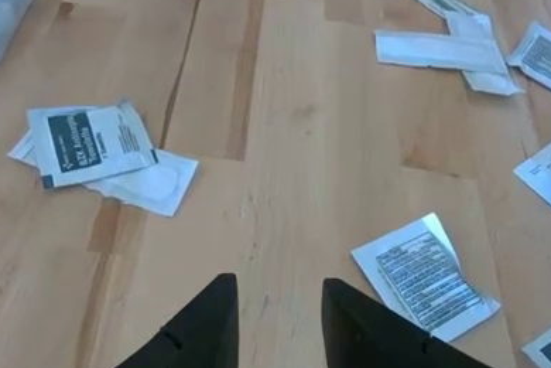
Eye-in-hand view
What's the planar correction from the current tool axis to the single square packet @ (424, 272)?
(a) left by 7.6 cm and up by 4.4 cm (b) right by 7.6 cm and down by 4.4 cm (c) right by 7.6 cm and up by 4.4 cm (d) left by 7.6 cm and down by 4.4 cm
(b) right by 7.6 cm and down by 4.4 cm
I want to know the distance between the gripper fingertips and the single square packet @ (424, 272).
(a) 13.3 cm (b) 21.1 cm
(a) 13.3 cm
